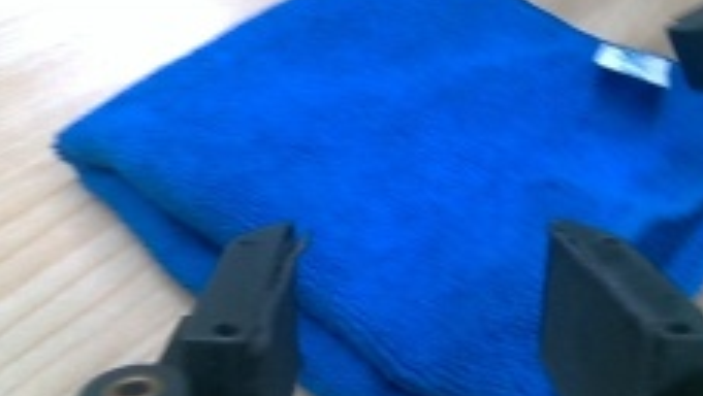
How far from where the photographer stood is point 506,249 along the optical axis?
0.166 meters

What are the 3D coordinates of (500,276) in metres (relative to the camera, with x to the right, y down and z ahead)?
(0.035, 0.019, 0.159)

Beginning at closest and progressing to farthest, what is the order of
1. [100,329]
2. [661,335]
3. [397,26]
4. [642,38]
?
[661,335] → [100,329] → [397,26] → [642,38]

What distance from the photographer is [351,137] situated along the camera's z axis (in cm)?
18.8

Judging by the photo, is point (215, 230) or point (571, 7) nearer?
point (215, 230)

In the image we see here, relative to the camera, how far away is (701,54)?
0.546 ft

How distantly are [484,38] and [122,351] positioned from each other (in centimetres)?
14.8

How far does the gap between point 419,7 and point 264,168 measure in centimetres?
8.9

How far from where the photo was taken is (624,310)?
7.6 centimetres

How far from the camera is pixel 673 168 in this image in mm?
190

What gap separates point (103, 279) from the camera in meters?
0.170

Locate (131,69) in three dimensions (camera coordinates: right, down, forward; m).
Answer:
(-0.073, -0.043, 0.226)

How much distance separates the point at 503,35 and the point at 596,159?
57 mm

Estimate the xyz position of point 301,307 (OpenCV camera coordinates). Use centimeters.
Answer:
(-1.1, 2.5, 14.9)

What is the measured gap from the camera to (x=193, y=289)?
0.163 meters

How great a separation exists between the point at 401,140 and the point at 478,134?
2.3 centimetres

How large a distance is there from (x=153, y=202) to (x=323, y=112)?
54 mm

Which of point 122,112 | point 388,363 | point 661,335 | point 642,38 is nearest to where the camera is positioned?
point 661,335

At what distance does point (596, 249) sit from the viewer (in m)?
0.091

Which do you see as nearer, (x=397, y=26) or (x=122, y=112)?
(x=122, y=112)

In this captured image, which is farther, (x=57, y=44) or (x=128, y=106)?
(x=57, y=44)

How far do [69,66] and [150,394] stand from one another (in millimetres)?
186

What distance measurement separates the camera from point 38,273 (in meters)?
0.170
